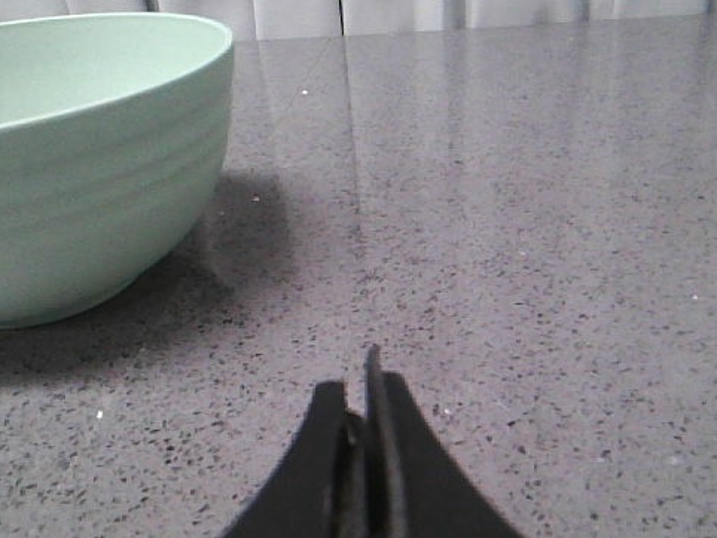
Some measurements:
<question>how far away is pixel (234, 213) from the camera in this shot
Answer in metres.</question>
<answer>I'd estimate 0.384 meters.</answer>
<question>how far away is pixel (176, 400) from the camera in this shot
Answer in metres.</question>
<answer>I'd estimate 0.253 meters.</answer>
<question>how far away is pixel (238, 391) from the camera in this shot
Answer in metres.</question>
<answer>I'd estimate 0.254 meters.</answer>
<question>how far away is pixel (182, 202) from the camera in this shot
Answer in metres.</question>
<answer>I'd estimate 0.279 meters.</answer>
